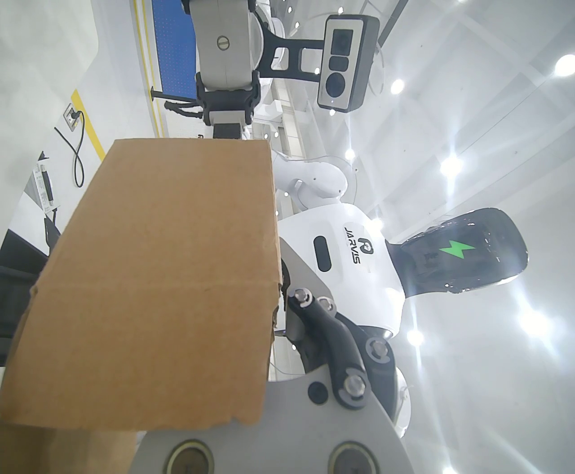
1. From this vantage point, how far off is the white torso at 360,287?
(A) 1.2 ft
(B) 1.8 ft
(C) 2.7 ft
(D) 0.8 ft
A
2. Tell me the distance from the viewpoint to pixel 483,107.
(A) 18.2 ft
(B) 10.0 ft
B
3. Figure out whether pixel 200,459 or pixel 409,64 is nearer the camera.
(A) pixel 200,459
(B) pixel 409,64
A
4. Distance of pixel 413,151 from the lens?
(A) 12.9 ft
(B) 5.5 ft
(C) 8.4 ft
A
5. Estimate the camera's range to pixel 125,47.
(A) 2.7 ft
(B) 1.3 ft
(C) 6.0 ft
C
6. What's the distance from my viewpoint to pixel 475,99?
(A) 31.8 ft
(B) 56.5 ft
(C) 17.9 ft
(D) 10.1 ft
D
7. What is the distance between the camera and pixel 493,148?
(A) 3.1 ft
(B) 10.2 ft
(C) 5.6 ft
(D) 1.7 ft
B
